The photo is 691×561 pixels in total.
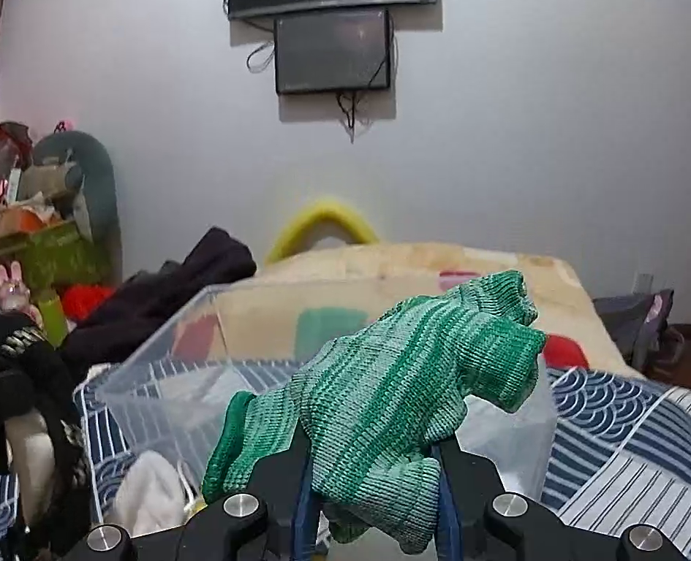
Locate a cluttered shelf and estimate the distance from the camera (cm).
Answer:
(24, 244), 132.5 cm

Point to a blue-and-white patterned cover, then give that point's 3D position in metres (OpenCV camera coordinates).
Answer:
(638,463), at (0.171, 0.105, 0.208)

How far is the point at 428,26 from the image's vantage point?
1.371 m

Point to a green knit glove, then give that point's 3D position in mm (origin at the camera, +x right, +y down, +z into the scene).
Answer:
[419,383], at (16, 22, 97)

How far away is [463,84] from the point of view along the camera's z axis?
1427 mm

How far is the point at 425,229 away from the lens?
1625 millimetres

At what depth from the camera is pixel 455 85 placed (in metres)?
1.433

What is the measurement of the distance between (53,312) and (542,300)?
3.646ft

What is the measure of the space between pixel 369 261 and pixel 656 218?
4.375 feet

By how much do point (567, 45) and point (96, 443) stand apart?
1.709 m

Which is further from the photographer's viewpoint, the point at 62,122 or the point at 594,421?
the point at 62,122

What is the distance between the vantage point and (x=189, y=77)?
153.4 centimetres

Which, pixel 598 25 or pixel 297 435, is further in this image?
pixel 598 25

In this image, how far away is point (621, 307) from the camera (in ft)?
4.666

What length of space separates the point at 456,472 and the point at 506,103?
1.589 metres

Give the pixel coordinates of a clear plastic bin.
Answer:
[163,361]

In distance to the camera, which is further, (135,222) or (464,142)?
(135,222)

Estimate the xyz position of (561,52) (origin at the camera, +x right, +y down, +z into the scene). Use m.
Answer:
(0.751, -0.829, 1.326)

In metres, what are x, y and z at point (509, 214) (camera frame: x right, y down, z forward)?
(0.593, -0.248, 1.563)

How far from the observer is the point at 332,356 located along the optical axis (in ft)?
0.358

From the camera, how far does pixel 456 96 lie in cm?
144.7
